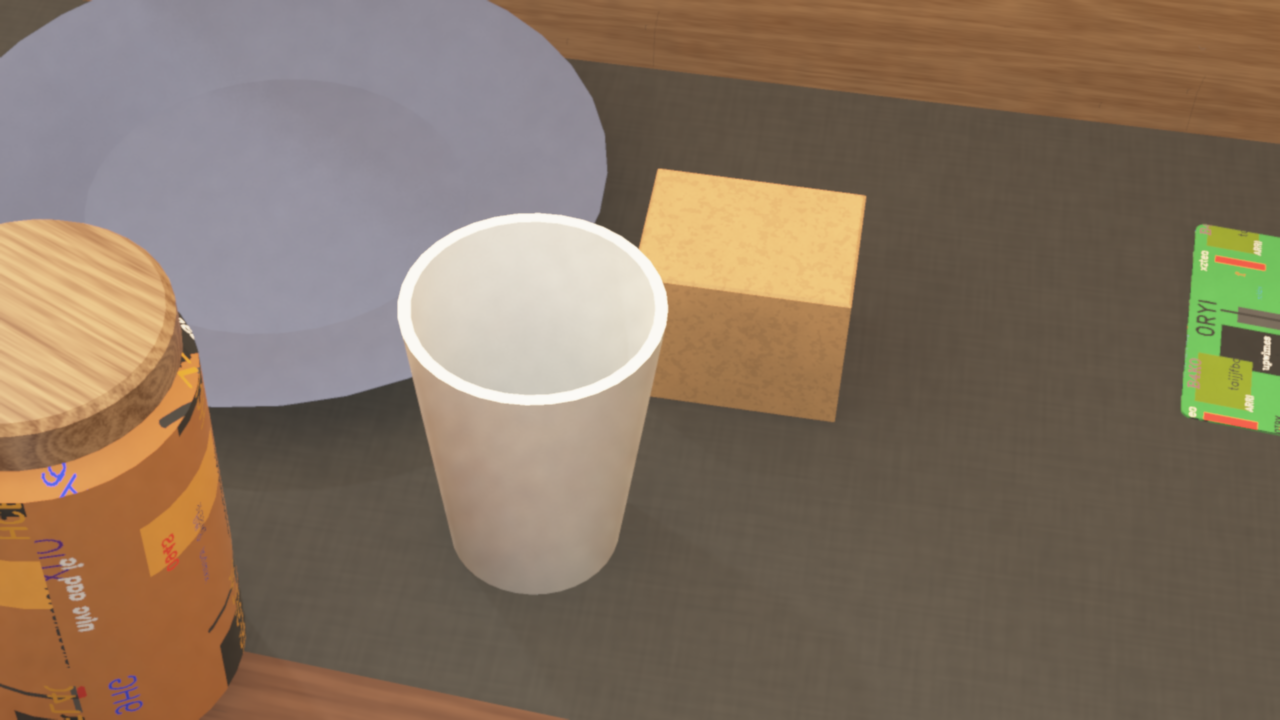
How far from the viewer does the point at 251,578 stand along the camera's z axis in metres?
0.571

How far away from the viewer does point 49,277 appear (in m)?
0.467

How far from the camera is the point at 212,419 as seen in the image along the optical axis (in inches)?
24.03

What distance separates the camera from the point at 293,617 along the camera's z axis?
1.847 ft

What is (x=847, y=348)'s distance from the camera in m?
0.638

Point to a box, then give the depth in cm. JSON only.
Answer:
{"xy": [753, 291], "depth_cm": 58.4}

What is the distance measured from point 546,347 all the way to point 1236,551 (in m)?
0.201

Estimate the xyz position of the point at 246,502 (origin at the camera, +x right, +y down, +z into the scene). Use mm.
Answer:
(-110, 40, 590)

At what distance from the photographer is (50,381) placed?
1.463 feet

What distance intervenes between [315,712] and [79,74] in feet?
0.856

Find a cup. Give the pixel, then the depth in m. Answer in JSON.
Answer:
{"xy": [533, 337], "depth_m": 0.569}

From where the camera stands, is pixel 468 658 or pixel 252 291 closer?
pixel 468 658

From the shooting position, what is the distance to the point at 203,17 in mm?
716

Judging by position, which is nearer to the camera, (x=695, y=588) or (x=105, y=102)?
(x=695, y=588)

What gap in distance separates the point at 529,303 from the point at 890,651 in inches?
5.25

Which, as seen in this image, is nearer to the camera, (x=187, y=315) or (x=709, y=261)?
(x=709, y=261)

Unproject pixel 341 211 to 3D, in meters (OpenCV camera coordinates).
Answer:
(-0.094, -0.047, 0.667)

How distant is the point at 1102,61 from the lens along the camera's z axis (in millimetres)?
761

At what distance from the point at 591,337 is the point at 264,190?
6.31 inches
